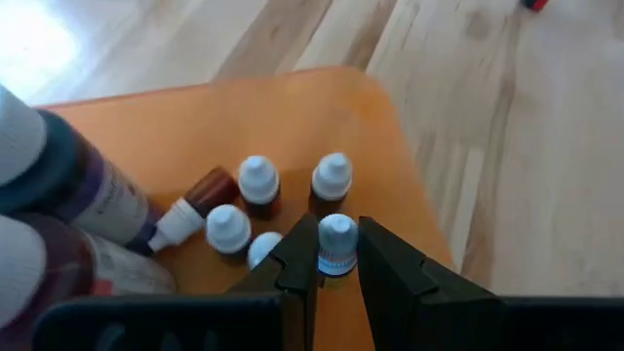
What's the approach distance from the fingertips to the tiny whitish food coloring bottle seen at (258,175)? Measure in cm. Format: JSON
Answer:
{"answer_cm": 2.2}
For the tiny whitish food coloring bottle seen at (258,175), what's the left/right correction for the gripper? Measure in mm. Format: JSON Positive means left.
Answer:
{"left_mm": 32}
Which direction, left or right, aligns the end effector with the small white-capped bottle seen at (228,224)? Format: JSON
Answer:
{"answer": "left"}
